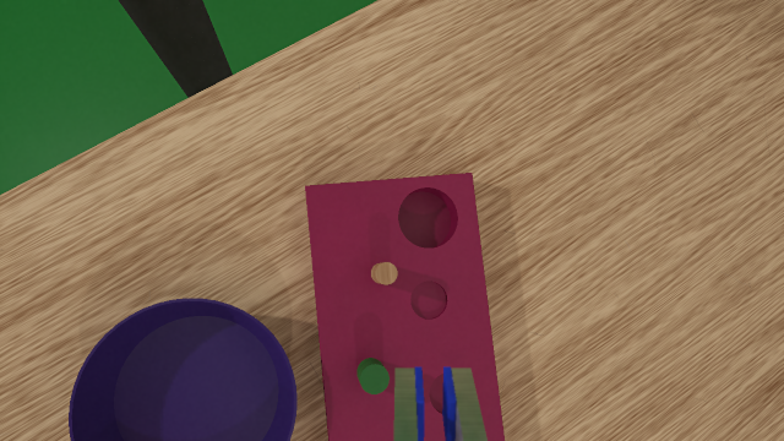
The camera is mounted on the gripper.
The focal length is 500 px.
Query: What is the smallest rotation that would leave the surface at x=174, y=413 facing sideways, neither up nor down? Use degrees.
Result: 90
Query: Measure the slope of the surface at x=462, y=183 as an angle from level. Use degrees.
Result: 0
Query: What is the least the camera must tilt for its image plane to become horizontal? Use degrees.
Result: 11
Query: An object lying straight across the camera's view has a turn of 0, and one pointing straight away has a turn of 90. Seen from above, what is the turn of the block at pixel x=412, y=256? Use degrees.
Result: 84
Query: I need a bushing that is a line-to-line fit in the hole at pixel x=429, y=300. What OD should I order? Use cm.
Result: 2
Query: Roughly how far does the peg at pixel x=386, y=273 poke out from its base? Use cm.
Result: 2
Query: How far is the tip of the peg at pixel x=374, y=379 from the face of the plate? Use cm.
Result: 2
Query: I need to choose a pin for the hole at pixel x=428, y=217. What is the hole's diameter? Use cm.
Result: 4
